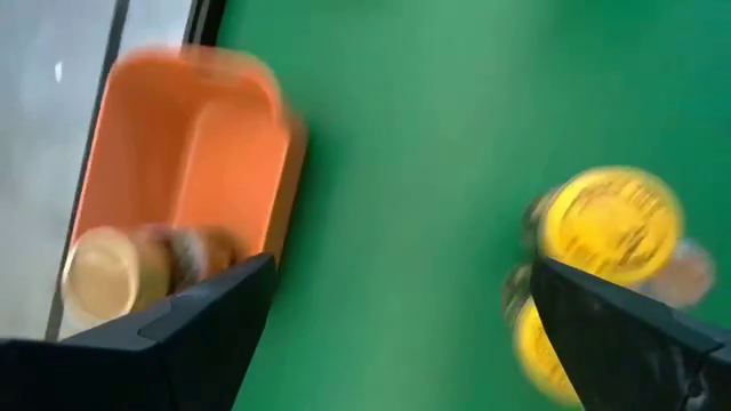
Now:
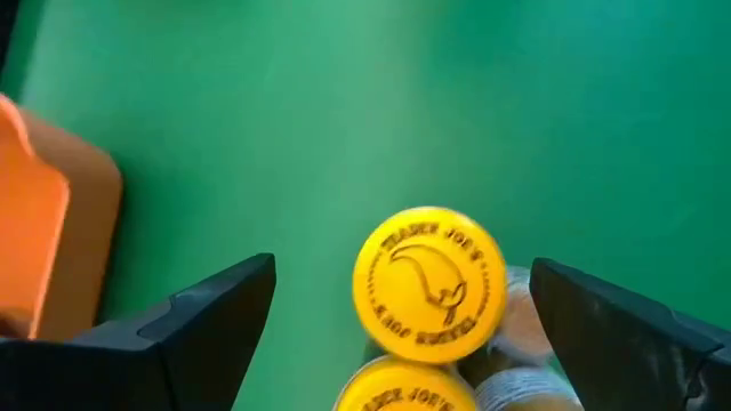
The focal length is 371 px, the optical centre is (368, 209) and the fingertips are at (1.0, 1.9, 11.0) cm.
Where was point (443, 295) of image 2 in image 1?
[630, 230]
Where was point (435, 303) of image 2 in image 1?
[623, 235]
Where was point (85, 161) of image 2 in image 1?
[295, 120]
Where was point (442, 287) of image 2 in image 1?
[631, 223]
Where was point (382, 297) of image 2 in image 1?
[577, 228]
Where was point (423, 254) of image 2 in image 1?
[615, 200]
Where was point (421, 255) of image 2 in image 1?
[613, 201]
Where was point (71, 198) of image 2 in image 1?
[289, 148]
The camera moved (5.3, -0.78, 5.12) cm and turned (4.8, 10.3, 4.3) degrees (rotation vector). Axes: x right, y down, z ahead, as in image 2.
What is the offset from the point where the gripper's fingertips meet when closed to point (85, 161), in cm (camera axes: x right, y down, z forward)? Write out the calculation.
Same point in image 1: (295, 120)
Lens distortion: small
Corrected for the turn = (295, 120) rotated by (-4.8, -10.3, -4.3) degrees = (219, 157)
Parallax in x = 219 - 85 = 134 px
Pixels from centre = 219 - 368 = -149 px
Depth = (focal length · move right - pixels from centre · move ahead) / parallax = (371 · 5.3 - (-149) · 5.12) / 134 = (1966.3 - (-762.88)) / 134 = 2729.18 / 134 = 20.4 cm
Right of the camera ≈ -15.8 cm
Down from the camera ≈ -2.7 cm
From the fingertips = (right, down, depth) - fingertips = (-15.8, -2.7, 20.4) - (1.0, 1.9, 11.0) = (-16.8, -4.6, 9.4) cm
Is that point where the fingertips would close? no
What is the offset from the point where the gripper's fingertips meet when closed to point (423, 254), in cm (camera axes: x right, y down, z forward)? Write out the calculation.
Same point in image 1: (615, 200)
Lens distortion: small
Corrected for the turn = (615, 200) rotated by (-4.8, -10.3, -4.3) degrees = (528, 216)
Parallax in x = 528 - 423 = 105 px
Pixels from centre = 528 - 368 = 160 px
Depth = (focal length · move right - pixels from centre · move ahead) / parallax = (371 · 5.3 - 160 · 5.12) / 105 = (1966.3 - 819.2) / 105 = 1147.1 / 105 = 10.9 cm
Right of the camera = (x - centre x) · depth / focal length = (423 - 368) · 10.9 / 371 = 1.6 cm
Down from the camera = (y - centre y) · depth / focal length = (254 - 209) · 10.9 / 371 = 1.3 cm
From the fingertips = (right, down, depth) - fingertips = (1.6, 1.3, 10.9) - (1.0, 1.9, 11.0) = (0.6, -0.6, -0.1) cm
Is that point where the fingertips would close? yes
